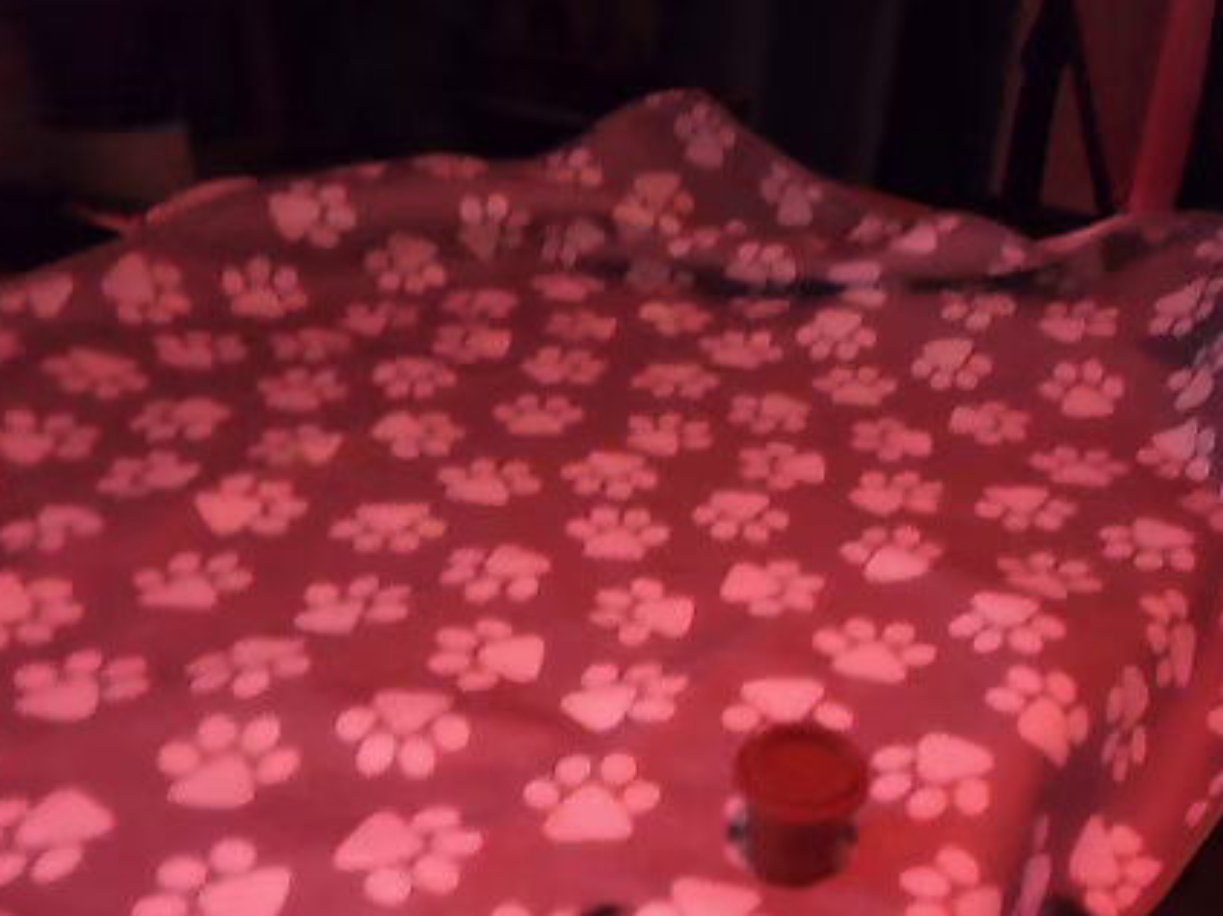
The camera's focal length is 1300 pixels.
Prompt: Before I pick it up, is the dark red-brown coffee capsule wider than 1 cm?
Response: Yes

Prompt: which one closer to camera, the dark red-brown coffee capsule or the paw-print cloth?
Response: The dark red-brown coffee capsule

